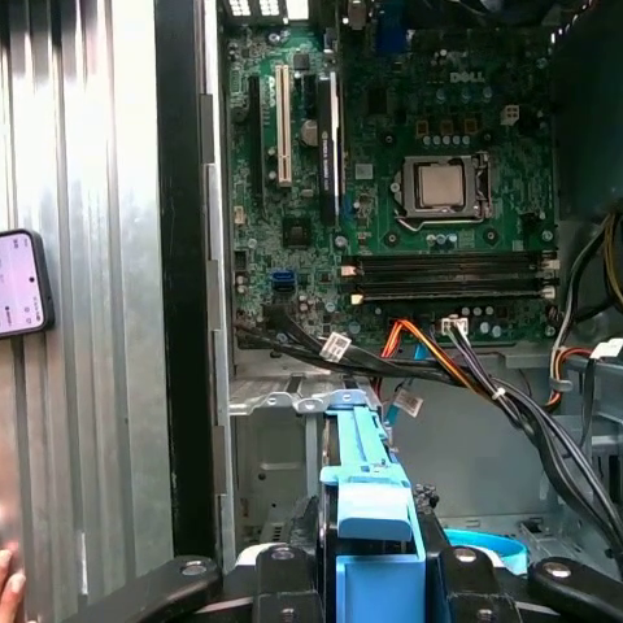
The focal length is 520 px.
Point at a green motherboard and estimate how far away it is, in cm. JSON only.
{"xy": [445, 116], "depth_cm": 38.6}
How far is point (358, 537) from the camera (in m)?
0.113
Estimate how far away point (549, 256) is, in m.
0.378
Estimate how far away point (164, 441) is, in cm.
40.4
